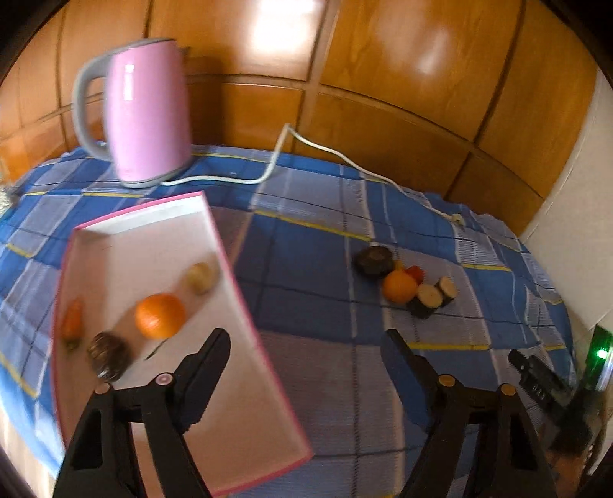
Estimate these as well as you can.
**Estimate how far from the lens point [241, 325] is.**
19.0 centimetres

**Find the real distance, not the image one, between point [445, 88] and point [364, 232].**
36.4 centimetres

**Please report the distance between the lens and point [445, 88].**
30.4 centimetres

**So how far away from us is point [196, 397] in this picture?**
6.9 centimetres

**the depth at point [228, 238]?**
26.1 centimetres

**i need the depth for point [359, 72]**
31.3 centimetres

